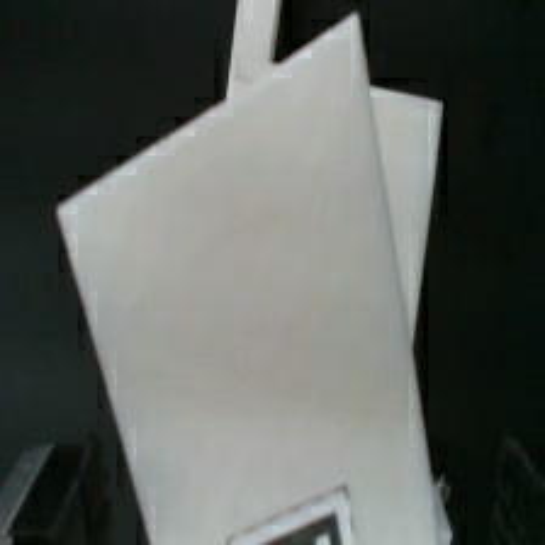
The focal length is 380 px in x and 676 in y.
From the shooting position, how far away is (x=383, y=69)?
0.231 metres

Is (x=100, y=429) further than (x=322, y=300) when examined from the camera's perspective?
Yes

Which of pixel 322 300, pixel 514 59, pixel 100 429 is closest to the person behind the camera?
pixel 322 300

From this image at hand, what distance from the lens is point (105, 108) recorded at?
24.7 cm

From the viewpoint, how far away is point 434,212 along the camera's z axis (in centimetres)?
24.1

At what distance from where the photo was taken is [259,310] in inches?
2.88

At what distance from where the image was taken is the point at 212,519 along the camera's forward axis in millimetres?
80

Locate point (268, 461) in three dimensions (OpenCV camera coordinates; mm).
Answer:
(-2, 22, 77)

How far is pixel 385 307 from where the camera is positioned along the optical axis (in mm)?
71

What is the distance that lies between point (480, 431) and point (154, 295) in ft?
0.823

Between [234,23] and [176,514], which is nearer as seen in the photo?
[176,514]

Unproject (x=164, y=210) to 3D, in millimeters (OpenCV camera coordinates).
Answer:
(-21, -6, 72)

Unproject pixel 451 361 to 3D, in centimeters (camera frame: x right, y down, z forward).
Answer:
(11.5, 3.4, 25.3)

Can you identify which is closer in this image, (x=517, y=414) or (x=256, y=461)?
(x=256, y=461)

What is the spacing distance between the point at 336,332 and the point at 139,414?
41 millimetres

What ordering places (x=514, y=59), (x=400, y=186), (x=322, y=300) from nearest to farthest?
(x=322, y=300) → (x=400, y=186) → (x=514, y=59)

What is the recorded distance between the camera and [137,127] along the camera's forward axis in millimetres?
247

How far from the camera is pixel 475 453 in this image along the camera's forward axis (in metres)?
0.261

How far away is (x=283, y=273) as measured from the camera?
72 mm

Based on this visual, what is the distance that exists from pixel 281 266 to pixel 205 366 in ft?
0.062

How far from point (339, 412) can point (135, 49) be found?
215 millimetres

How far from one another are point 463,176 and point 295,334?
7.92 inches
